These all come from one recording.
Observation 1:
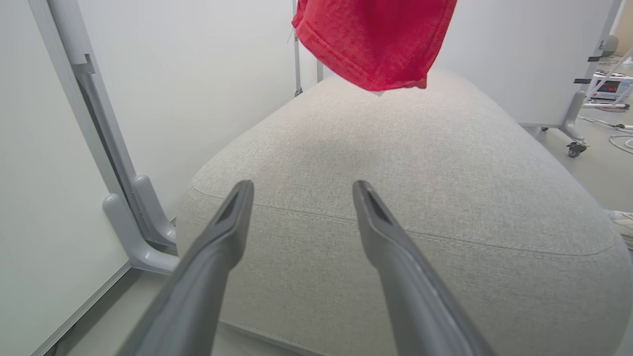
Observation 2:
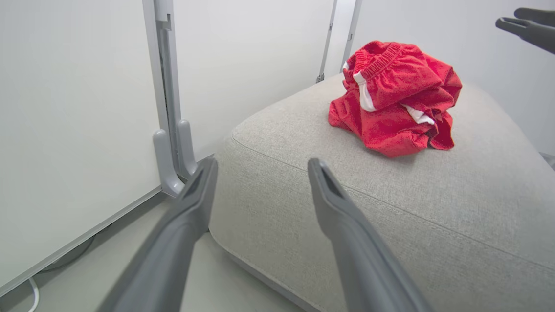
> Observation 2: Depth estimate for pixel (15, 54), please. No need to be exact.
The distance from the camera to pixel (15, 54) is 311 mm.
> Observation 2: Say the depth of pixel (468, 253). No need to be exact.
Seen from the camera, pixel (468, 253) lies at a depth of 253 mm.
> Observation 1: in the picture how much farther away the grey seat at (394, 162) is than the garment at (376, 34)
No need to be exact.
The front-to-back separation from the garment at (376, 34) back to the grey seat at (394, 162) is 94 mm.
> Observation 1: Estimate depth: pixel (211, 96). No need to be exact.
From the lens, pixel (211, 96) is about 775 mm away.
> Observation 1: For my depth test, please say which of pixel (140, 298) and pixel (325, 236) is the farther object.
Comparing pixel (140, 298) with pixel (325, 236), the object at greater depth is pixel (140, 298).
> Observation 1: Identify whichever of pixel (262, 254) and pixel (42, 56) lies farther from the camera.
Out of pixel (262, 254) and pixel (42, 56), the one further from the camera is pixel (42, 56).
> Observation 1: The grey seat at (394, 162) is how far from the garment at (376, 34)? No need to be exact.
The segment joining the garment at (376, 34) and the grey seat at (394, 162) has a length of 154 mm.
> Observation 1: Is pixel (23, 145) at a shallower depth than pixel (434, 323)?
no
